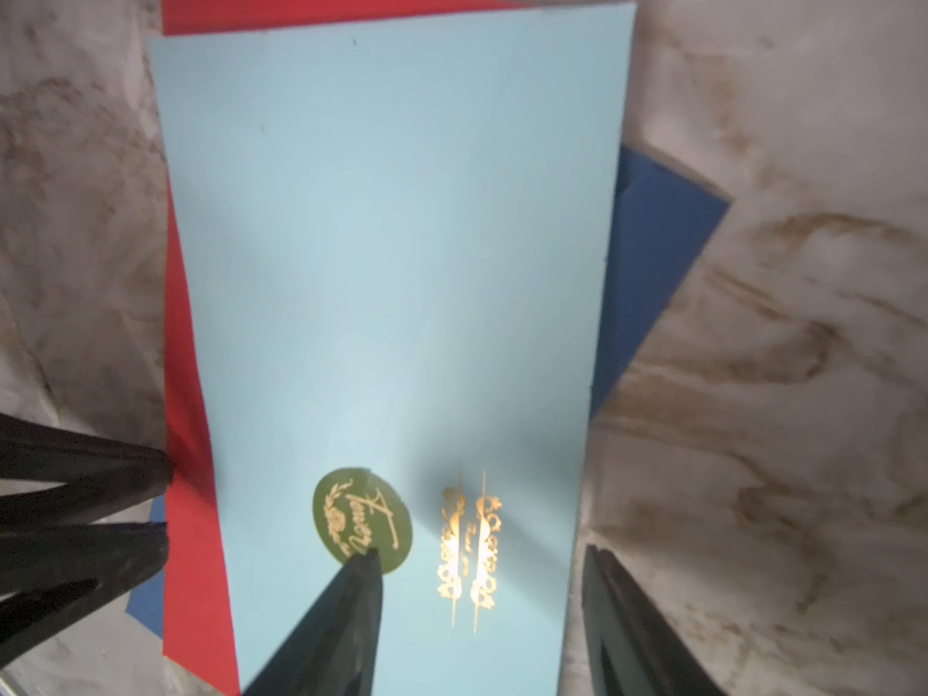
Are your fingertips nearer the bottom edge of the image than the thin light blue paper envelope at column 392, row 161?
yes
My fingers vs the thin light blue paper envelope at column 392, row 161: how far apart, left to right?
left by 2.0 cm
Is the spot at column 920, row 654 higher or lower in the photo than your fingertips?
lower
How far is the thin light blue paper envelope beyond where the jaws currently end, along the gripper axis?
3.3 cm
